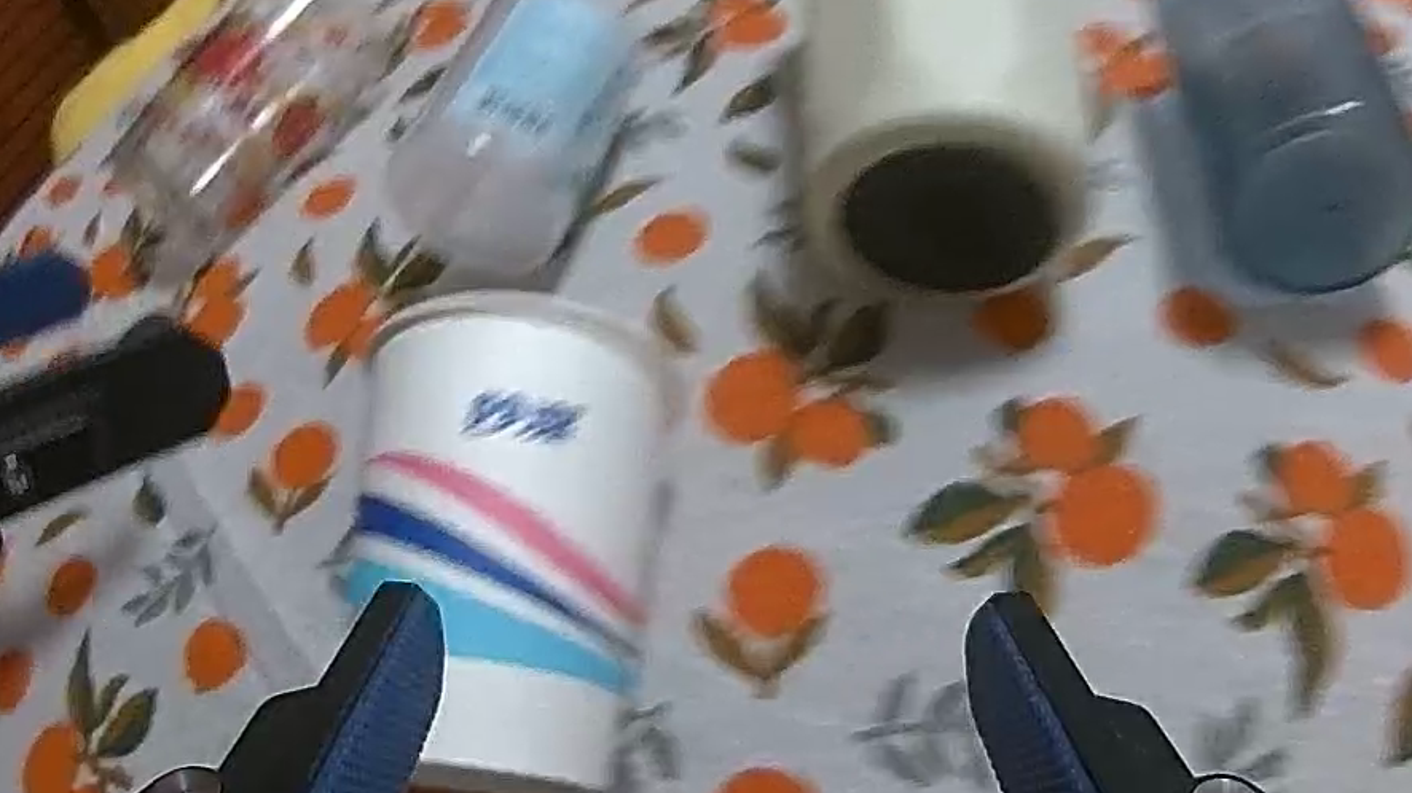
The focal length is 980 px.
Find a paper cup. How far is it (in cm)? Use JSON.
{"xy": [512, 416], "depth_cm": 17.3}
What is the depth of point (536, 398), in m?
0.176
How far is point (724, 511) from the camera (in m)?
0.222
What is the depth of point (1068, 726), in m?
0.087
